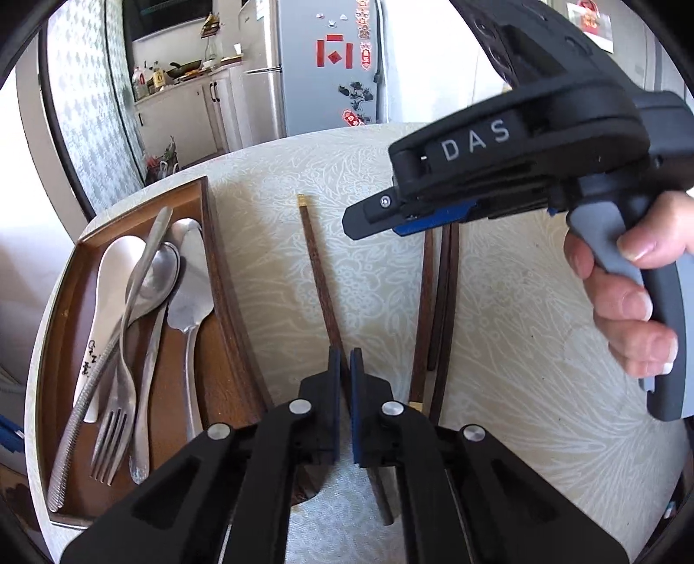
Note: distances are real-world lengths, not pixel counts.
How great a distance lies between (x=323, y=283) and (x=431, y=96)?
853 millimetres

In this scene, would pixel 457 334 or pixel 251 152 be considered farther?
pixel 251 152

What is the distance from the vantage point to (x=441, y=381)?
0.122 m

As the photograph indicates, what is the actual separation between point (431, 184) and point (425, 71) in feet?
2.962

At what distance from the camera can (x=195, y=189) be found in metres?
0.228

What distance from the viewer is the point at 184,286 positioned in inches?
5.93

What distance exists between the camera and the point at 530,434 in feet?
0.327

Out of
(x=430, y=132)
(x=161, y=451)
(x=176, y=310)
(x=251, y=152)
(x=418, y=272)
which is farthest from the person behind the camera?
(x=251, y=152)

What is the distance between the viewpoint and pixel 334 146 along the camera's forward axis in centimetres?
33.3

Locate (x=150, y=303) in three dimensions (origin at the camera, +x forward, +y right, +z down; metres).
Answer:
(0.137, -0.123, 0.010)

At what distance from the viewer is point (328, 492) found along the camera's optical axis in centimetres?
9.2

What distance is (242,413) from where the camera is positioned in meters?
0.108

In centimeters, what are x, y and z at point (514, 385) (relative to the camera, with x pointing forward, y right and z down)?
(11.9, 9.5, 5.5)

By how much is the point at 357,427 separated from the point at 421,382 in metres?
0.061

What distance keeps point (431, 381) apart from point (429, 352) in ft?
0.052

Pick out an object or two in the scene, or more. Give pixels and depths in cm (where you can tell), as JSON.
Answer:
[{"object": "pale floral cloth", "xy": [521, 347], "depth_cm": 13.4}, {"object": "white ceramic spoon", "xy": [109, 304]}, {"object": "fridge", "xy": [325, 65], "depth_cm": 63.8}, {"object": "brown tray", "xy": [226, 282], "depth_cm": 14.2}, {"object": "fork", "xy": [113, 425]}]

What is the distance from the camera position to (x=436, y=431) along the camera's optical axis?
0.234ft

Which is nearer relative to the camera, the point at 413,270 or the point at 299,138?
the point at 413,270
